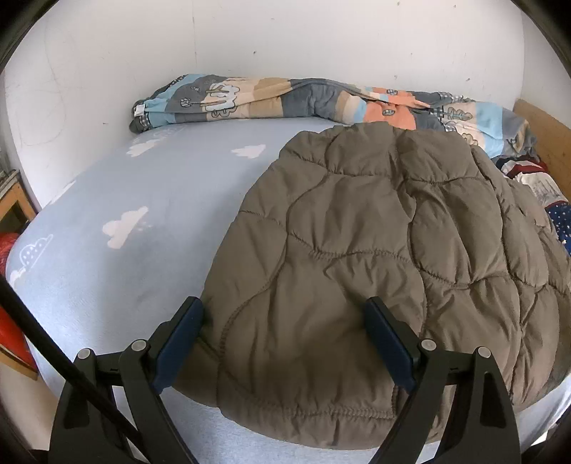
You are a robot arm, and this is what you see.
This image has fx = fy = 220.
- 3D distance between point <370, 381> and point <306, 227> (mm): 103
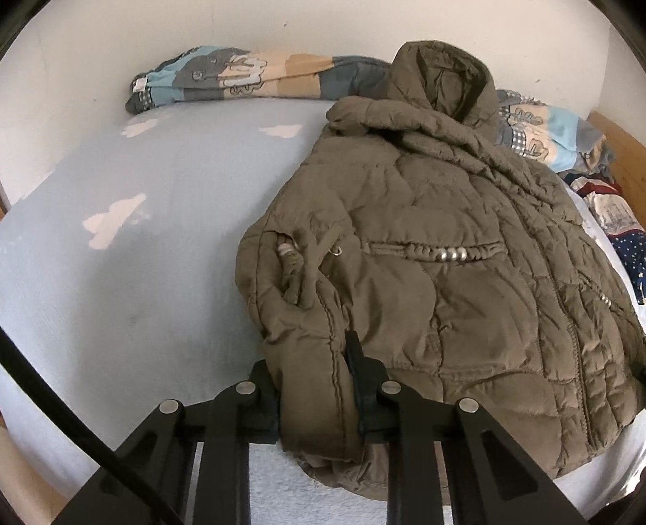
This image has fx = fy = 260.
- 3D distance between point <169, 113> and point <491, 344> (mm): 792
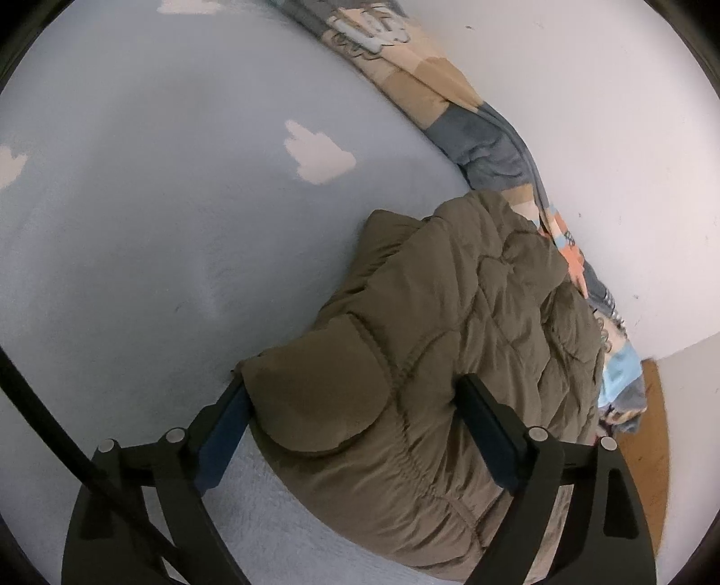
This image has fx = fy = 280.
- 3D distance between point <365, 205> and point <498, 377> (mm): 182
